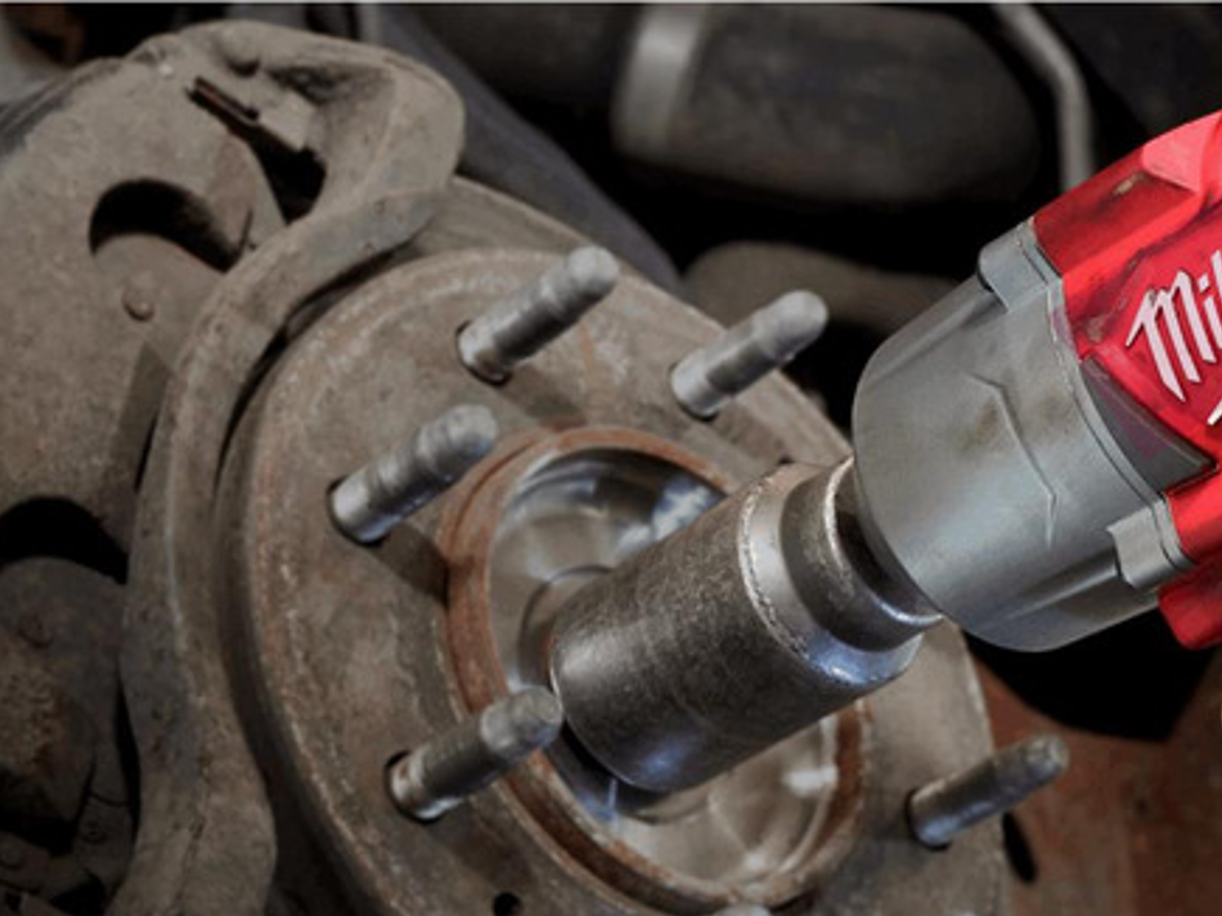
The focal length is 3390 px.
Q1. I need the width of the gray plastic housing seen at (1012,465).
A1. Around 7.4 centimetres.

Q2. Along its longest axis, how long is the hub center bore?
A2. Around 12.7 centimetres.

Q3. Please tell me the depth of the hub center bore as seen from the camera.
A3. Around 82.1 centimetres.

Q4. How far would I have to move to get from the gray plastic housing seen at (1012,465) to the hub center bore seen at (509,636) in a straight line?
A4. Around 18.2 centimetres.

